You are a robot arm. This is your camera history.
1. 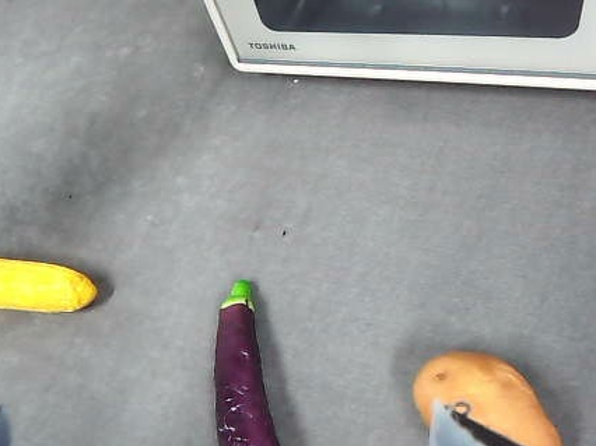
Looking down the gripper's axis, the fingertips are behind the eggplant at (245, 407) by 0.242 m.
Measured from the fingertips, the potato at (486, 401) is 0.263 m away.
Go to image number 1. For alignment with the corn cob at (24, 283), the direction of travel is left.
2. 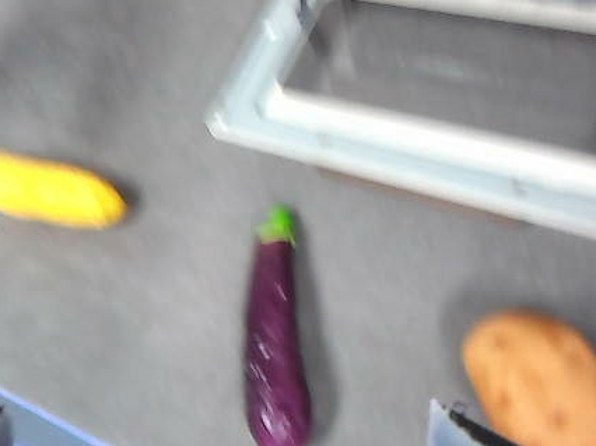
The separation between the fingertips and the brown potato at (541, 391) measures 0.239 m.
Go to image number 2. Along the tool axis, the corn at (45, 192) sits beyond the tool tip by 0.347 m.
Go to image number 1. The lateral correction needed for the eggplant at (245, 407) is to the right.
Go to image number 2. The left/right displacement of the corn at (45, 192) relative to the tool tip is 0.133 m left.
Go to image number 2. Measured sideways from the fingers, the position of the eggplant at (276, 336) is 0.030 m right.
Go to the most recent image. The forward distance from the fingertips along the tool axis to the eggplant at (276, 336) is 0.235 m.
